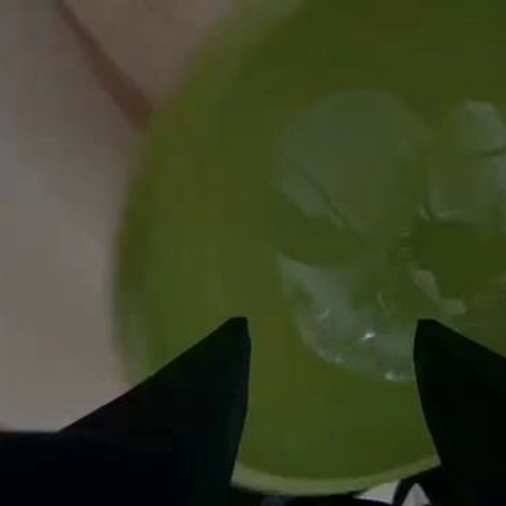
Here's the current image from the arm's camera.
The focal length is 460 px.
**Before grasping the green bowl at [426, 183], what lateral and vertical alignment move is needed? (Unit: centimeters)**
5.0 cm to the right, then 1.5 cm up.

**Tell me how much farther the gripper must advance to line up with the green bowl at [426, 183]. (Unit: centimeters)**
Approximately 10.2 cm.

